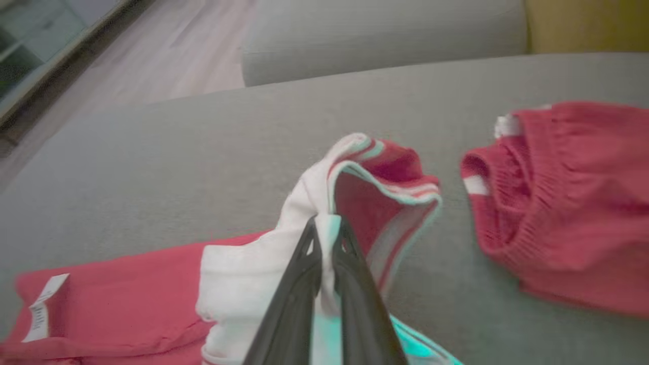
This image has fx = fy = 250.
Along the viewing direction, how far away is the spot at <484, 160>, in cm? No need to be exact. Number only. 18
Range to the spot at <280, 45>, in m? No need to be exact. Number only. 0.49
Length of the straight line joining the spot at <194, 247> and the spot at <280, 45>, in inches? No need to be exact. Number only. 18
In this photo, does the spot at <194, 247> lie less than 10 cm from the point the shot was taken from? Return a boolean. False
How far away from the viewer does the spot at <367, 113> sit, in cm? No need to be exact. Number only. 27
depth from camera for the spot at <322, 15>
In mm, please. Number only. 479
